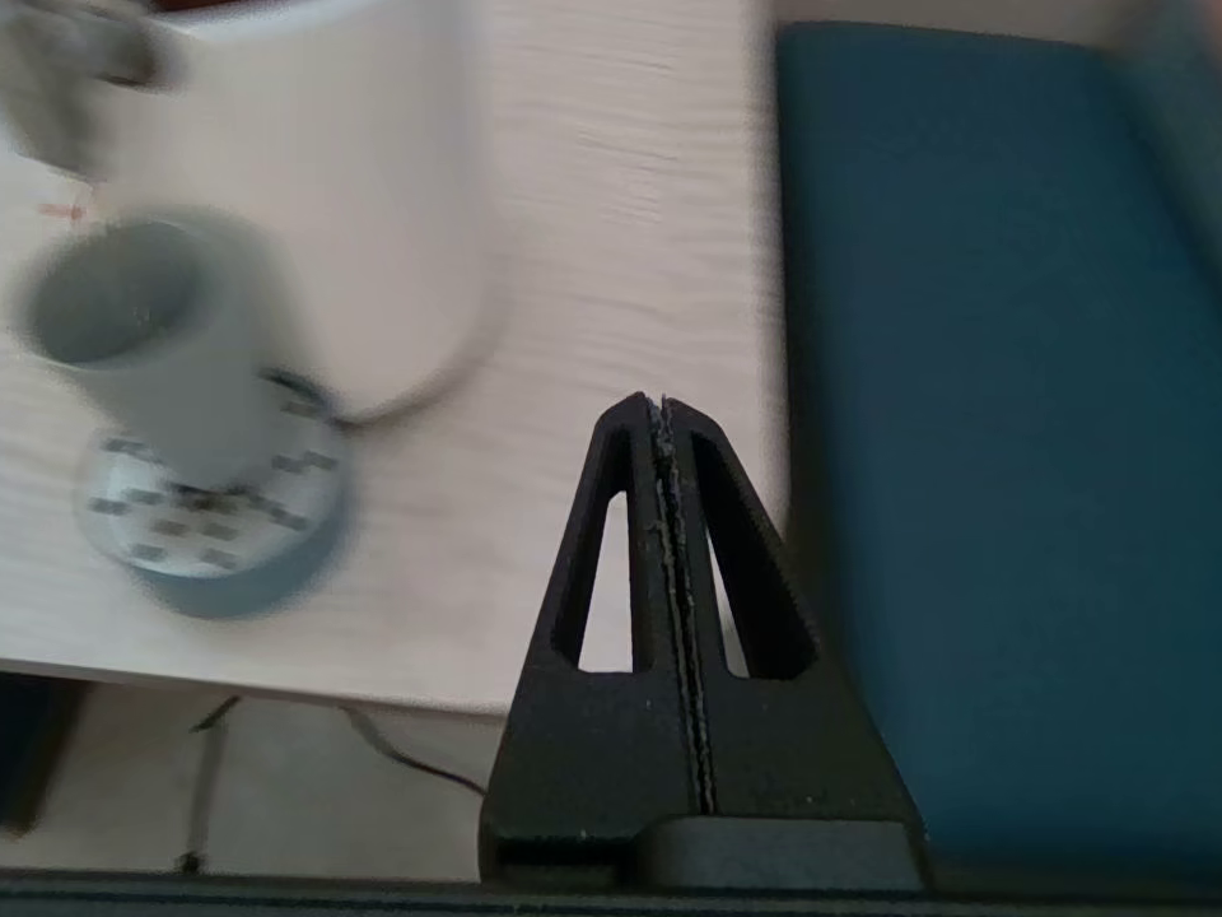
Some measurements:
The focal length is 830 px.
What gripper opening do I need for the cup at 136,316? roughly 71 millimetres
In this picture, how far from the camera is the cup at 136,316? I'd say 352 millimetres.
